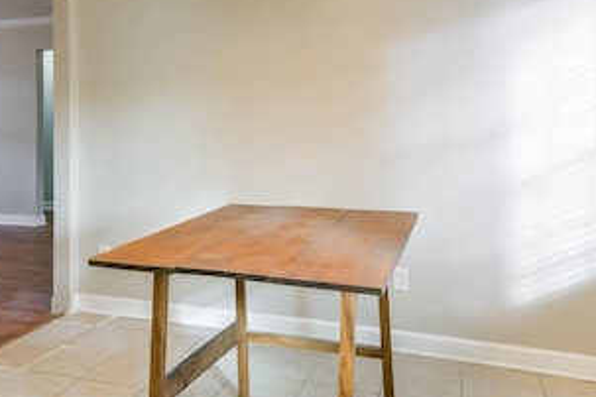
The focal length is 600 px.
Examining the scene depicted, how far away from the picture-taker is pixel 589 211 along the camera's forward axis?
3.15 meters

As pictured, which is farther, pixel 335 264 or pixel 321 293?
pixel 321 293

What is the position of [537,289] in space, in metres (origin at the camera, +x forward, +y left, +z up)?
(3.28, -1.17, -0.43)

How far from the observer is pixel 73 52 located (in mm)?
3746

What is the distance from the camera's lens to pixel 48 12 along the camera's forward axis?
6.45 meters

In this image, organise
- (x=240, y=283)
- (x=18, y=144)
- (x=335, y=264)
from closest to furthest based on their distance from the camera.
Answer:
(x=335, y=264)
(x=240, y=283)
(x=18, y=144)

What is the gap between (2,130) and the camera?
6.99m

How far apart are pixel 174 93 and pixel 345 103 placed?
1070mm

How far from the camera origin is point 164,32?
3610 mm

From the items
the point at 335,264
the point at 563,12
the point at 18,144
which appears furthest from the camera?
the point at 18,144

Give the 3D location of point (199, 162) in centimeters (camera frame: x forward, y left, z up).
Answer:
(366, 61, 23)

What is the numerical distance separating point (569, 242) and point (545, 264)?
155 millimetres

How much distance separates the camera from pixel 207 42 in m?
3.55

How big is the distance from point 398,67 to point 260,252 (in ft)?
5.56

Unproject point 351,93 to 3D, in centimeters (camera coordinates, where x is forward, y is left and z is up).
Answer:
(336, -28, 59)

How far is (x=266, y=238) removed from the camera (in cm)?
221

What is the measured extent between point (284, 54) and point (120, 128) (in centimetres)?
118

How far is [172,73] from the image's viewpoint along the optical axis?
143 inches

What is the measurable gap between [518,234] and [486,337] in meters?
0.56

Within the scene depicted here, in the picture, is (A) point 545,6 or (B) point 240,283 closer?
(B) point 240,283

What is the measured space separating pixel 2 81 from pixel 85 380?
525cm

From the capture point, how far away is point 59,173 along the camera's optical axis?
3.84 meters

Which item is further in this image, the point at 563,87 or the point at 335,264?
the point at 563,87
